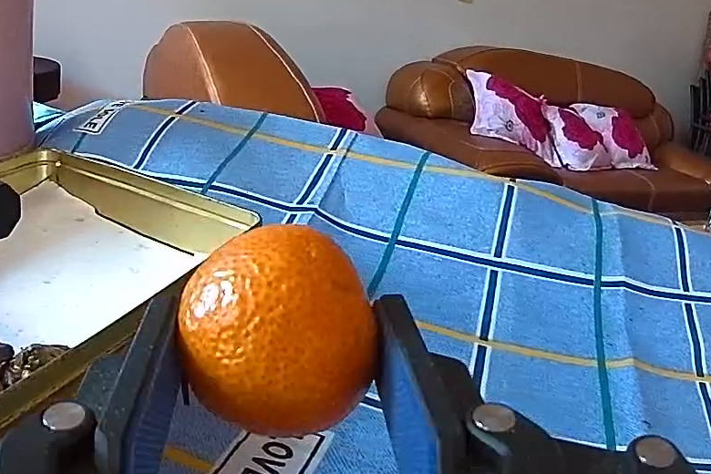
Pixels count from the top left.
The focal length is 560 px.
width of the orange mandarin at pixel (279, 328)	4 cm
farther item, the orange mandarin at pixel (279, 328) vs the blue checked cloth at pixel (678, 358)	The blue checked cloth
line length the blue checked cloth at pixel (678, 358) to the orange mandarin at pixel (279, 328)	33 cm
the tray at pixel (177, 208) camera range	37 cm
